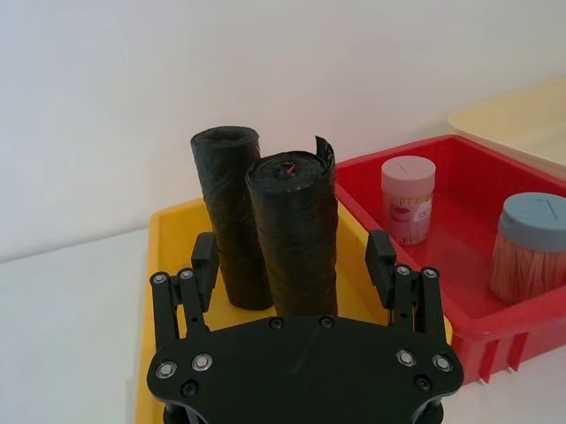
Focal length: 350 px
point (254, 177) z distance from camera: 18.8 centimeters
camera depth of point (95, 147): 39.1 centimeters
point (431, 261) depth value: 36.5 centimeters
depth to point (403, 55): 45.3 centimeters
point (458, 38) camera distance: 47.5 centimeters
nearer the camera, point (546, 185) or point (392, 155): Point (546, 185)
